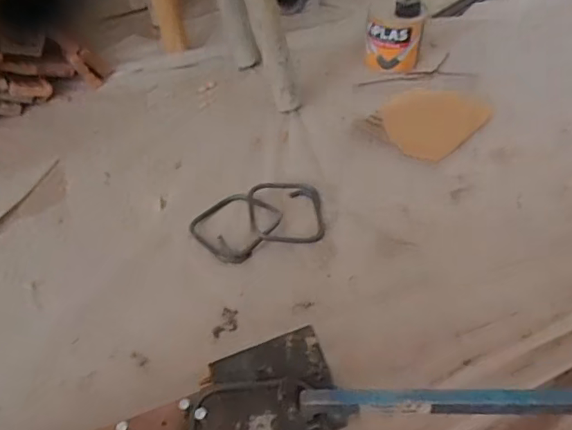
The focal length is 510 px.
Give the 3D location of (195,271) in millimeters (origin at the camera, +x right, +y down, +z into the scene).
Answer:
(-108, 67, 612)

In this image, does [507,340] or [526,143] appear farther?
[526,143]

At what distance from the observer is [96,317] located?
0.587m

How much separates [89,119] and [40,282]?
306 millimetres

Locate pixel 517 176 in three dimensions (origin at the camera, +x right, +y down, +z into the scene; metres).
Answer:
(0.314, -0.053, 0.696)

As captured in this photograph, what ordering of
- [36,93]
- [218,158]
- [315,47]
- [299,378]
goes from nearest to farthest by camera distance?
[299,378] < [218,158] < [36,93] < [315,47]

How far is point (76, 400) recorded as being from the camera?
52.2 cm

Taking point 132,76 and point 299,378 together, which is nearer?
point 299,378

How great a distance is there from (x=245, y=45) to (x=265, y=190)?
1.045ft

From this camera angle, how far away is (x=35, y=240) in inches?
26.14

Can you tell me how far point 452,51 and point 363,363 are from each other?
0.596 meters

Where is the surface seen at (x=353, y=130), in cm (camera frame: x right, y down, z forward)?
(10.0, -12.4, 76.0)

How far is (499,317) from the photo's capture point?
0.559m

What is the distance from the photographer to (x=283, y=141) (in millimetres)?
749

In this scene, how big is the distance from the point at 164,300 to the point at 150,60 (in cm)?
49.0

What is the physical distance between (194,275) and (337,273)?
17.0 centimetres

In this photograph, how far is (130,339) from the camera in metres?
0.563

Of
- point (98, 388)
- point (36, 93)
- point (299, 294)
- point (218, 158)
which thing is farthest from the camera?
point (36, 93)

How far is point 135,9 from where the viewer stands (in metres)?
1.036

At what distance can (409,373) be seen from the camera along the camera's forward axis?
0.520 meters

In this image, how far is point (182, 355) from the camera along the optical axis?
550mm

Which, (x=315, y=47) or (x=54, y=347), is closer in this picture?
(x=54, y=347)

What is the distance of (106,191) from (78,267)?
128 mm
